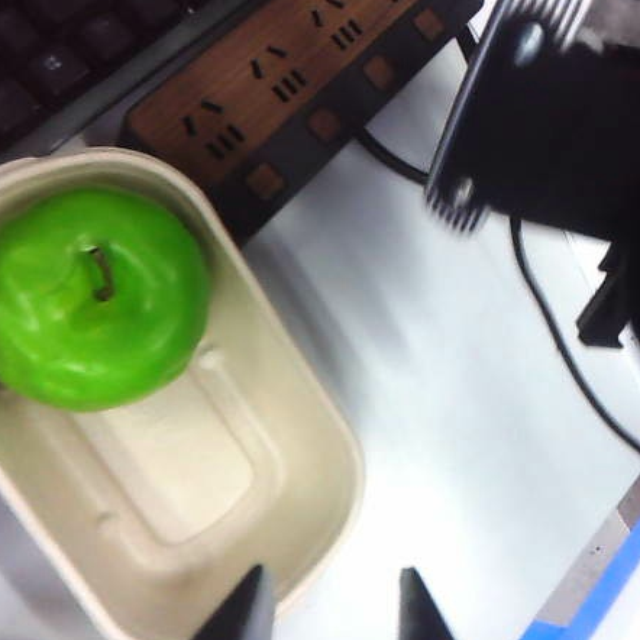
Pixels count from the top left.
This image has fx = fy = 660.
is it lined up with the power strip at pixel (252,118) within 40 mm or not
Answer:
no
